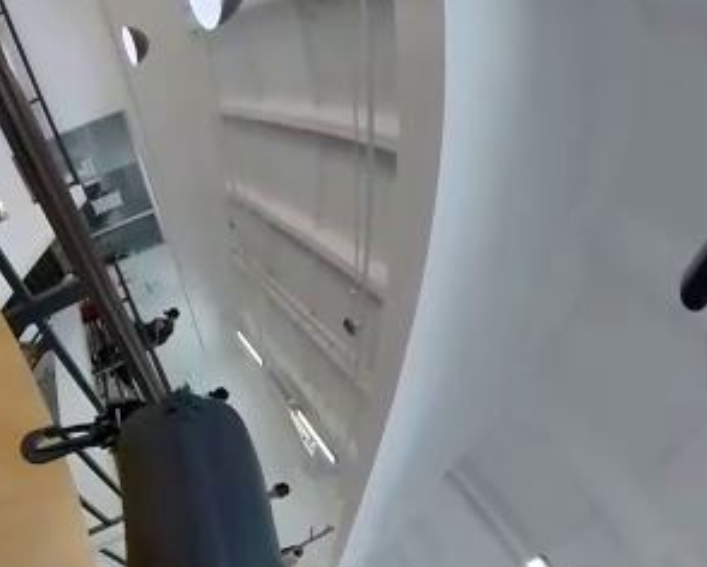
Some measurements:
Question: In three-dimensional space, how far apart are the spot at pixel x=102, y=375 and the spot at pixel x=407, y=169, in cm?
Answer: 452.9 cm.

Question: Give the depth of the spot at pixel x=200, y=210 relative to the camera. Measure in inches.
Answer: 240.1 in.

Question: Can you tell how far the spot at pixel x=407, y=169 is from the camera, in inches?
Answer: 61.3 in.

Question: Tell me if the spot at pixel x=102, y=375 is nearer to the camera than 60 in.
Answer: No.

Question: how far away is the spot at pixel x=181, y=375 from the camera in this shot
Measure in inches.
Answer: 223.2 in.

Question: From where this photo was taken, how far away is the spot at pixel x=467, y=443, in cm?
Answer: 354.6 cm.

